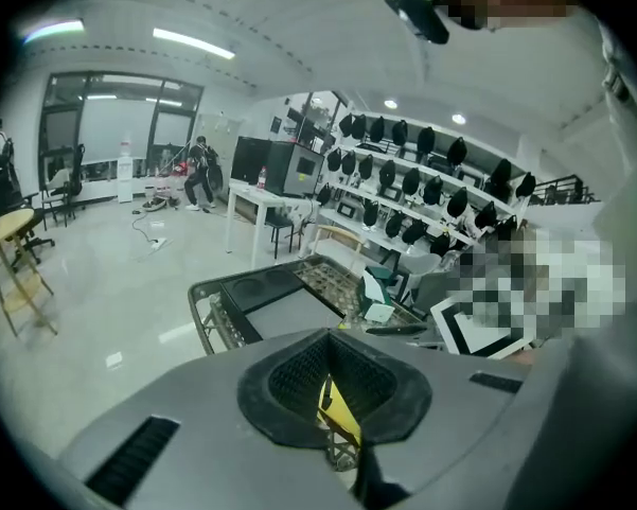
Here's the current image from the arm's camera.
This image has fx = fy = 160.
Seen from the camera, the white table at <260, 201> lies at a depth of 117 cm.
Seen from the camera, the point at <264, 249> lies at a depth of 195 cm.
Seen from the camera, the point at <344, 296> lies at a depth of 59 cm.
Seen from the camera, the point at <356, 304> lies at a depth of 57 cm.
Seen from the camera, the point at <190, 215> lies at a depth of 217 cm.
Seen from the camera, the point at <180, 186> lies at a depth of 259 cm.
